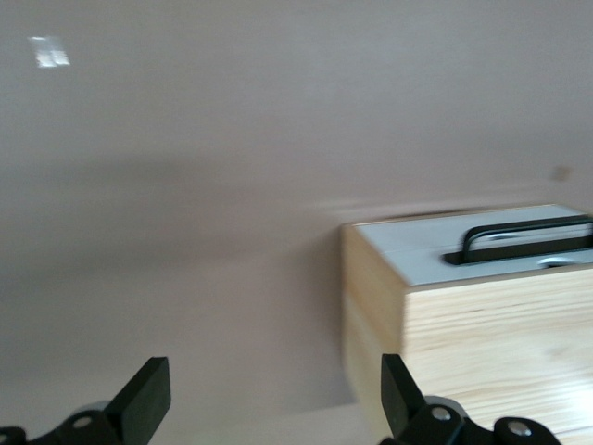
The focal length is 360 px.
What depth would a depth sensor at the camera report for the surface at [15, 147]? Around 40.6 centimetres.
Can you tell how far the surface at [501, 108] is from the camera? Around 48.6 centimetres.
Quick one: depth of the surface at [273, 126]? Around 44.5 centimetres.
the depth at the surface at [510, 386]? Around 36.6 centimetres.
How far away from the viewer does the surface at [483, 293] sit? Around 32.3 centimetres.
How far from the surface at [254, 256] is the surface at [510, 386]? Around 33.2 centimetres.
